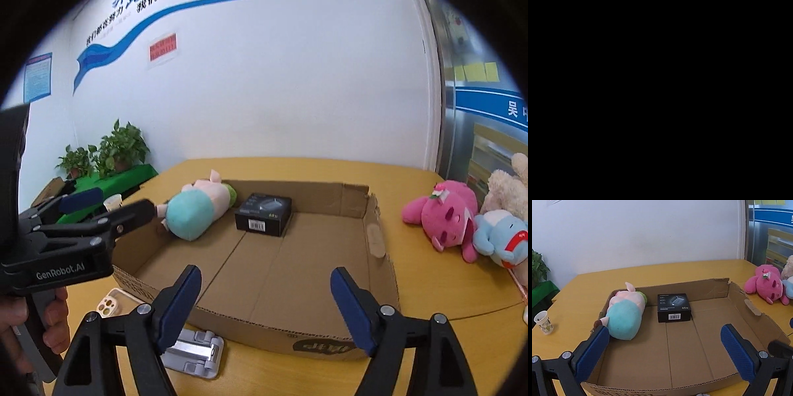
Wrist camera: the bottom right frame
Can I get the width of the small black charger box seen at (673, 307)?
99 mm
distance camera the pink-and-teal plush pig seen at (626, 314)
315 mm
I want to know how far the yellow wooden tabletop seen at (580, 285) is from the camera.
740 mm
